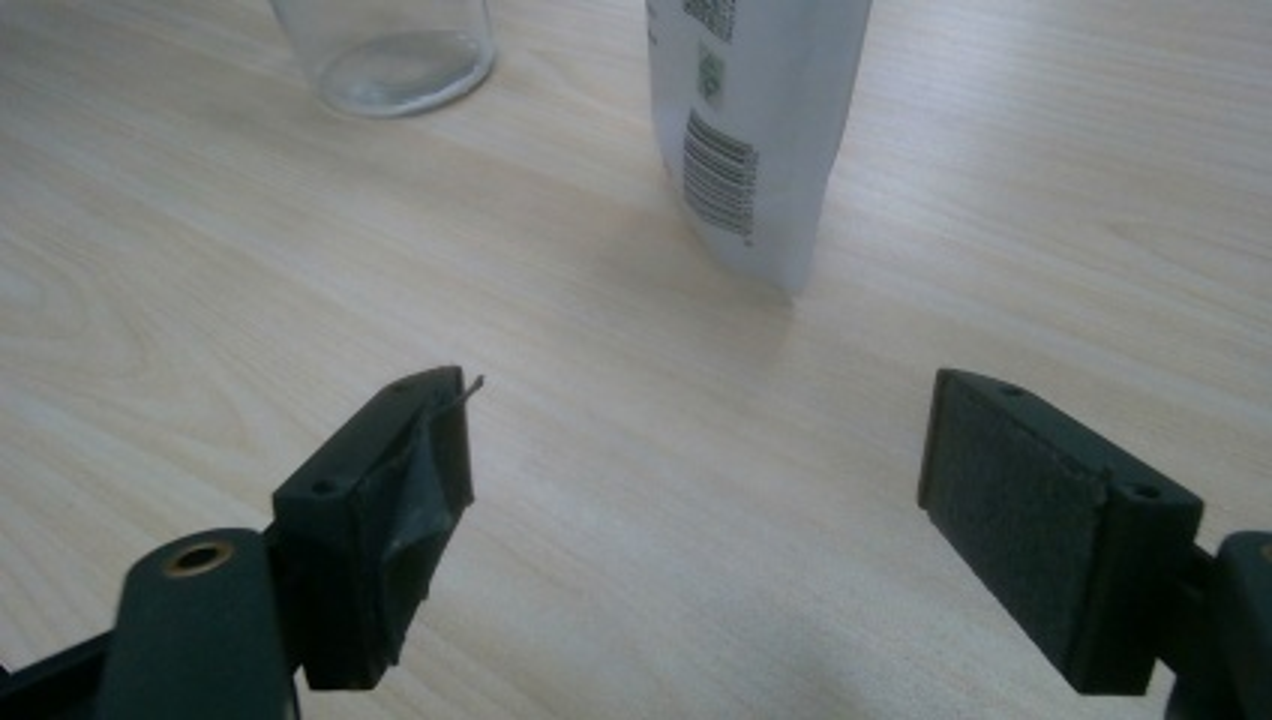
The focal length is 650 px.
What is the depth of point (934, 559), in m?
0.145
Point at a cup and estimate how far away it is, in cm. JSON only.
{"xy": [394, 55], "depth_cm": 25.0}
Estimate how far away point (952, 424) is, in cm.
9.2
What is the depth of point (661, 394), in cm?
17.6
